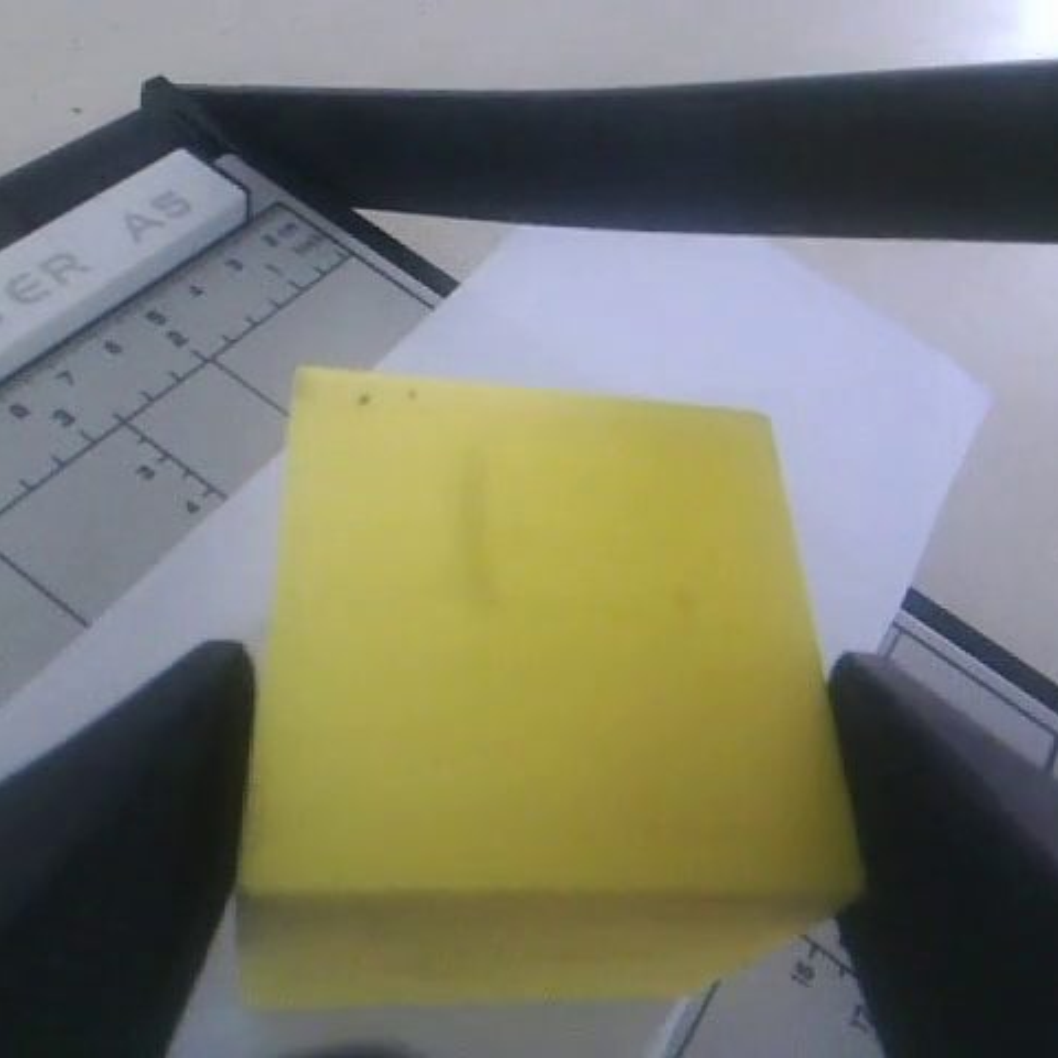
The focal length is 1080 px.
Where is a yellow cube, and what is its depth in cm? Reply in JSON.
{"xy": [547, 776], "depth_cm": 10.4}
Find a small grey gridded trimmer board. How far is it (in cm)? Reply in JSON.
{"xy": [3, 530], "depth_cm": 17.4}
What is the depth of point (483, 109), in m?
0.192
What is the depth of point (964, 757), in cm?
9.3
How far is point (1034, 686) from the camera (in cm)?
20.0
